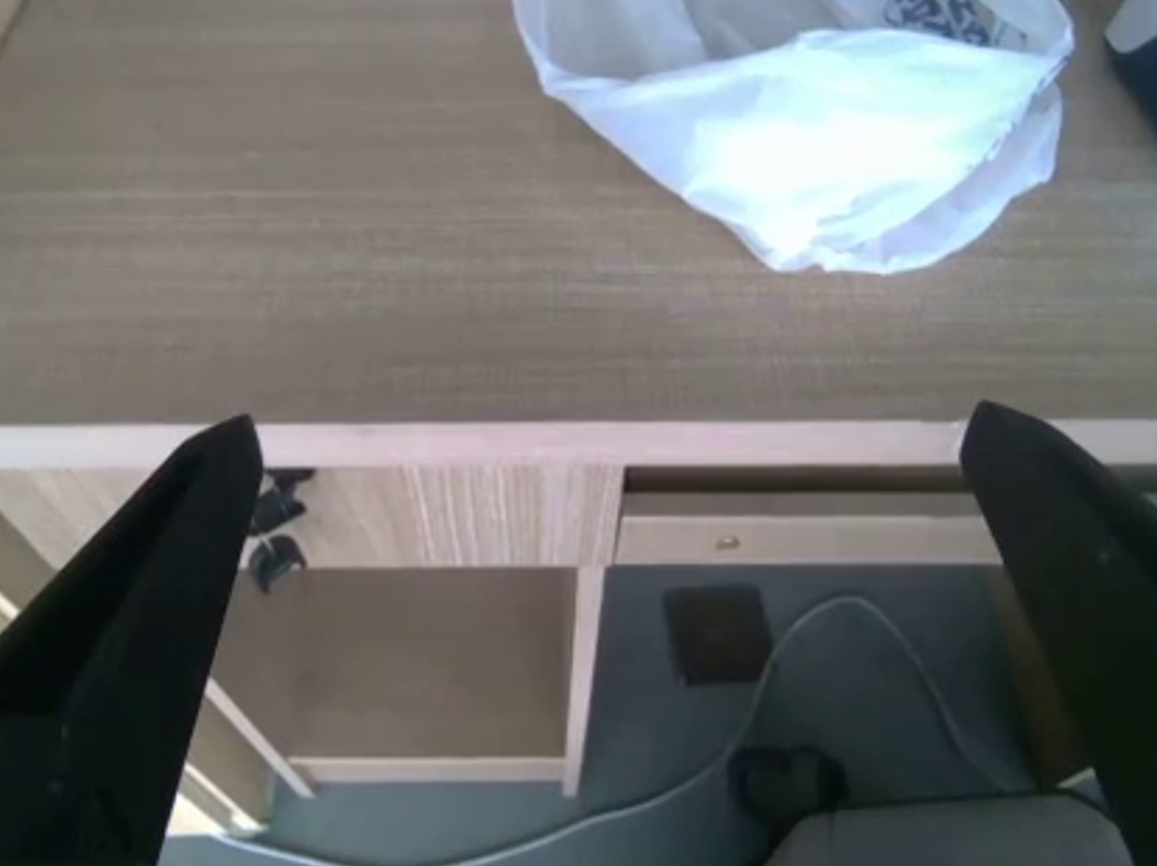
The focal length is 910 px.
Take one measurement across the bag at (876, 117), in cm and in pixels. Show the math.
True size ≈ 20.8 cm
Edge pixels: (582, 117), (1060, 117)
Apparent size = 1060 - 582 = 478 px
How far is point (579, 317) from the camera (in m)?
0.382
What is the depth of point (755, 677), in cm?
102.3
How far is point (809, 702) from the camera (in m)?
1.009
